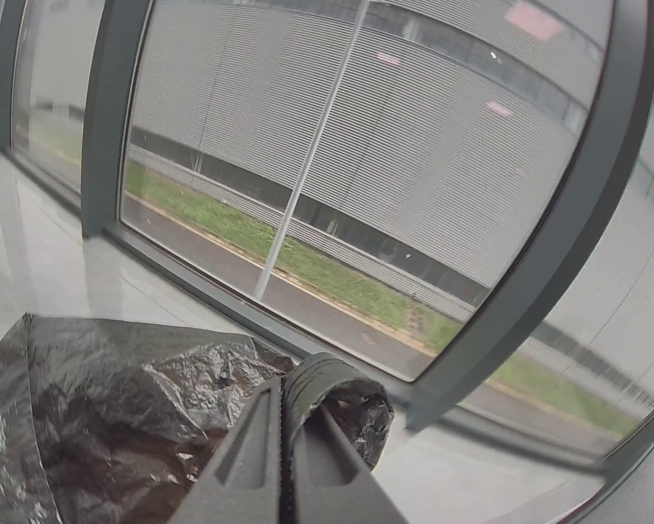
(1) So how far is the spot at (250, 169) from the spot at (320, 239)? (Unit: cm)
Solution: 29.7cm.
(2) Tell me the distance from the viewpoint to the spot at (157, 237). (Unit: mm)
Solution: 934mm.
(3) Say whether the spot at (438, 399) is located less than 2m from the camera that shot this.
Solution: Yes.
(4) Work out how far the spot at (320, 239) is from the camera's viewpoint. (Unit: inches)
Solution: 31.2in.
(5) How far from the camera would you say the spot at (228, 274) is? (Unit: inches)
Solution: 36.4in.
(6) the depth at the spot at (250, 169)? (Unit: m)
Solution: 0.747m.
